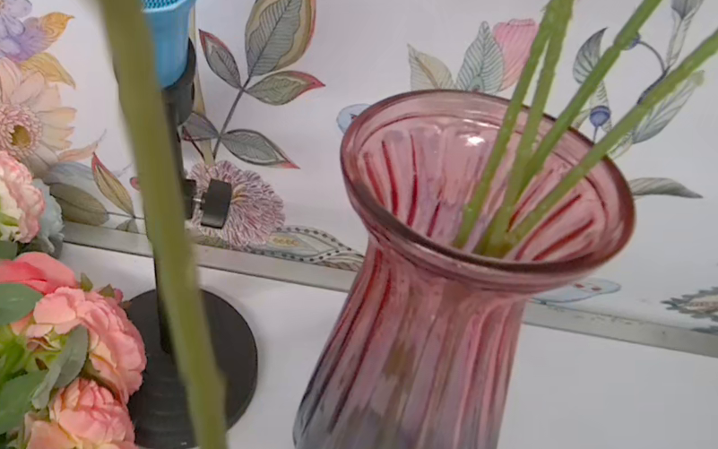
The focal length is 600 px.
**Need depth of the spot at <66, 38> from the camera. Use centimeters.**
38.4

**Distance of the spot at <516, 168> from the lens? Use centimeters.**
25.8

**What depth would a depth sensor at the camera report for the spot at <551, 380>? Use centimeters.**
44.7

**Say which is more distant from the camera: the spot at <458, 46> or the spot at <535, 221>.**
spot at <458, 46>

